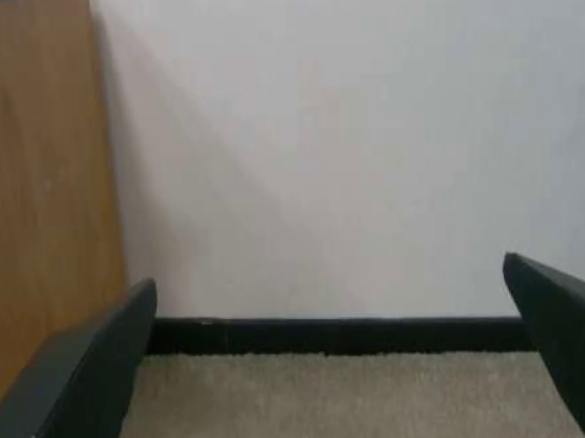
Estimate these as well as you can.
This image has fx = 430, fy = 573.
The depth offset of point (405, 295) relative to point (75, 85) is 0.188 m.
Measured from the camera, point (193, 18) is 0.581 m away.
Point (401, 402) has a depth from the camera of 0.668 m.
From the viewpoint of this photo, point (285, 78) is 0.606 m away.
